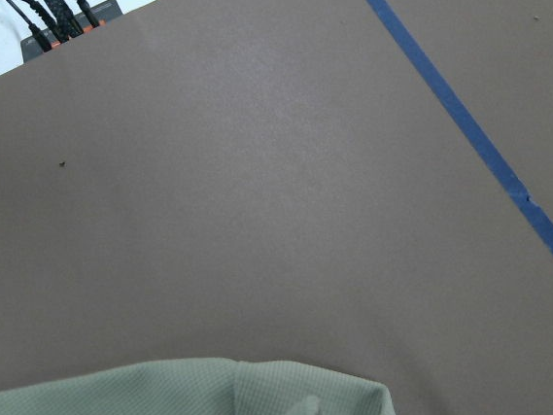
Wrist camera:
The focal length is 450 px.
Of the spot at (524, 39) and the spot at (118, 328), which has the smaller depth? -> The spot at (118, 328).
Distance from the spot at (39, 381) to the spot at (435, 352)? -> 199 millimeters.
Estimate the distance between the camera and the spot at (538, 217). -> 237 millimeters.
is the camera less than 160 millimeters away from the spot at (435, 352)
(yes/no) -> No.
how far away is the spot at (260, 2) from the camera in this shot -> 291 millimeters.
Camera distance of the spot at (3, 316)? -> 236 millimeters.
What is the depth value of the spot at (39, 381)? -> 224 millimeters.
